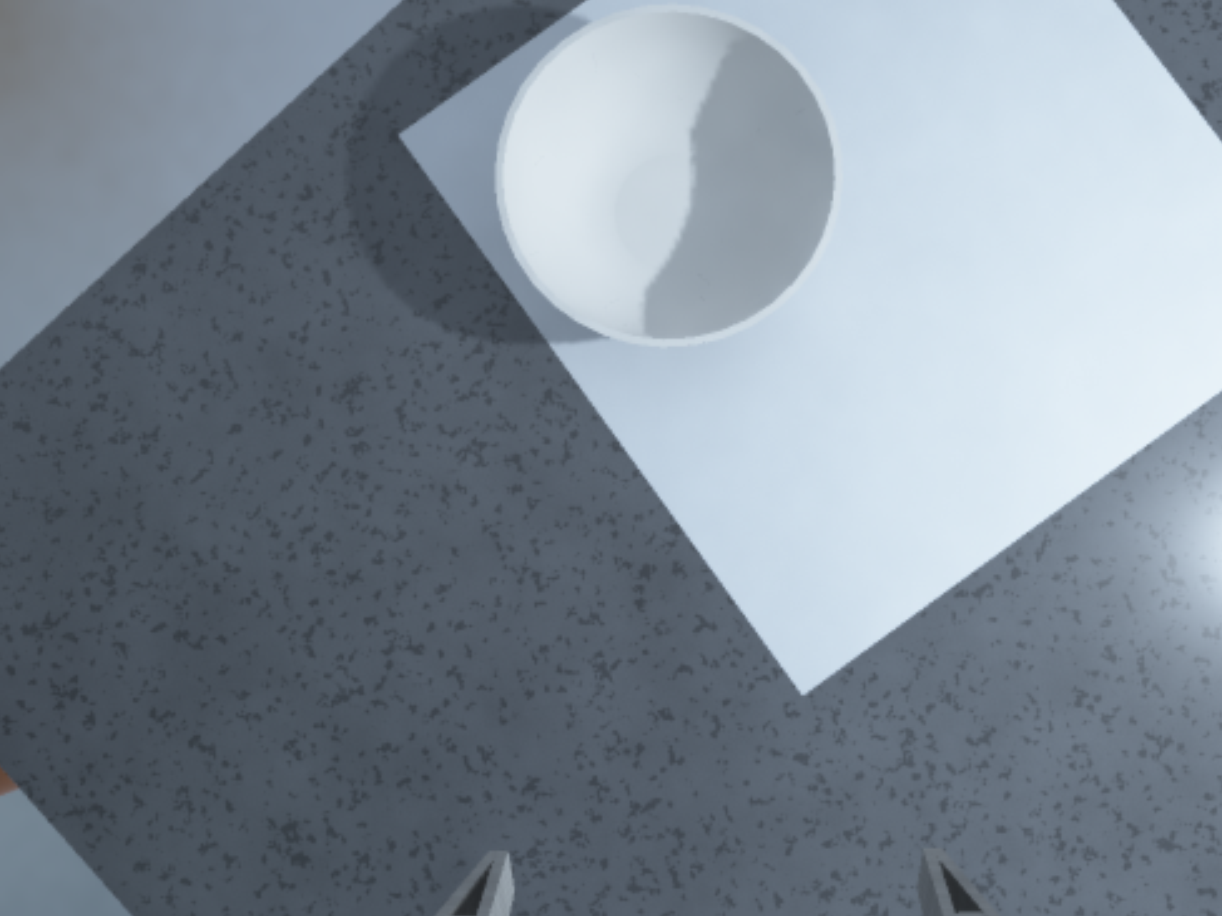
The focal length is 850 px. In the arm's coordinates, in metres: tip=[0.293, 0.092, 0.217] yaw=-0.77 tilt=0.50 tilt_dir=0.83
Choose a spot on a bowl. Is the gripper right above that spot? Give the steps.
Bowl: at (668, 174)
Spot straight below the gripper: (722, 636)
Error right in the picture ~ -0.022 m
Error up in the picture ~ 0.199 m
Picture right, in the arm's axes = (cos(yaw), sin(yaw)) = (cos(-0.77), sin(-0.77)) = (0.718, -0.696)
Picture up, in the arm's axes = (-sin(yaw), cos(yaw)) = (0.696, 0.718)
Move = error right * picture right + error up * picture up = -0.022 * (0.718, -0.696) + 0.199 * (0.696, 0.718) = (0.123, 0.158) m
Target = tip + move = (0.293, 0.092) + (0.123, 0.158) = (0.416, 0.250) m
Length of the move = sqrt(0.123**2 + 0.158**2) = 0.200 m
Lined up (within 0.02 m)? 0.200 >= 0.02, so no
